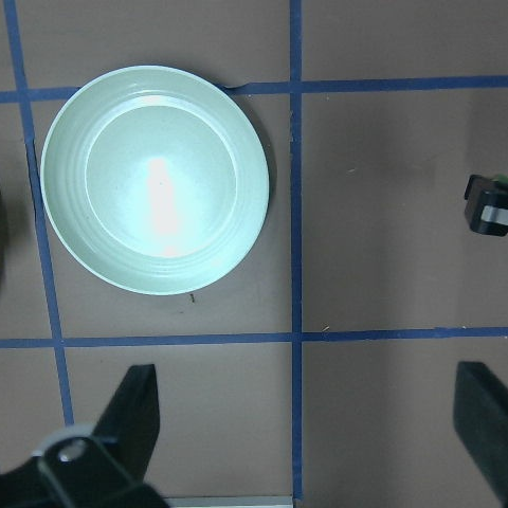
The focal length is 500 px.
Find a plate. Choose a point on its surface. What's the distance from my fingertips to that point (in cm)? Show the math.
Where the fingertips would meet: pixel (305, 372), depth ≈ 15.9 cm
Plate: pixel (153, 171), depth ≈ 44.2 cm
Forward = object depth - fingertip depth = 44.2 - 15.9 = 28.3 cm
Right of the fingertips ≈ -11.5 cm
Down from the fingertips ≈ -11.1 cm
Total distance = √(forward² + right² + down²) = √(28.3² + (-11.5)² + (-11.1)²) = 32.5 cm
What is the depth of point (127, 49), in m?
0.422
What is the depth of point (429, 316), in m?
0.489
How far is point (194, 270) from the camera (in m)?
0.459
